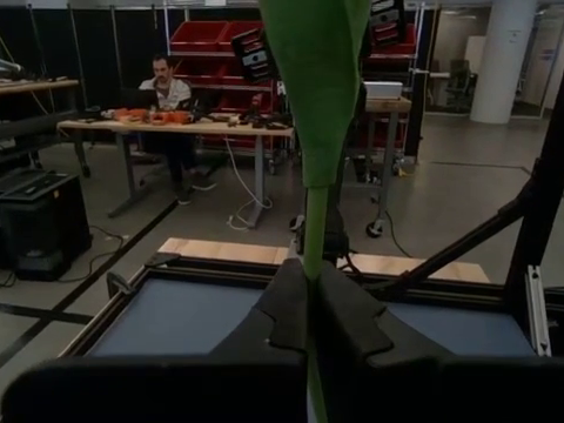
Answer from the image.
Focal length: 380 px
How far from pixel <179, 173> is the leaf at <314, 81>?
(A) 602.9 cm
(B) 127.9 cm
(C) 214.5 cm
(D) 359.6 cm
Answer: (D)
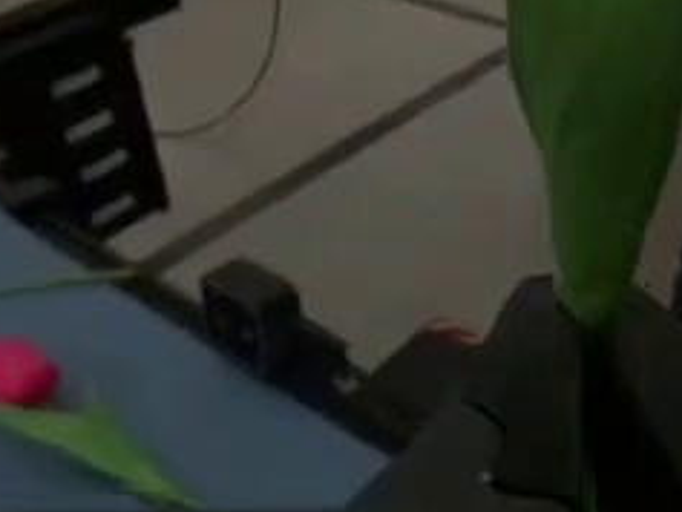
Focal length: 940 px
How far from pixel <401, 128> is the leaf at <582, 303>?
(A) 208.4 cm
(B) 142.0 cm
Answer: (A)
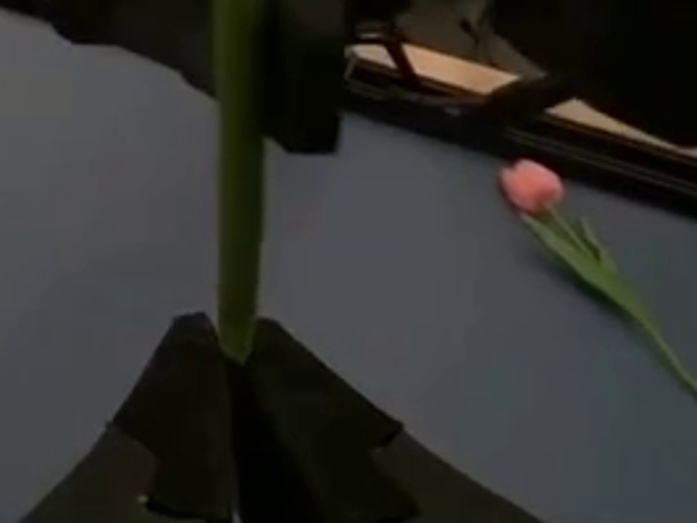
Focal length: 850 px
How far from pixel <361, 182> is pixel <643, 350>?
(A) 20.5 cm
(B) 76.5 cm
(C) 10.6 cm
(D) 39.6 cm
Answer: (A)
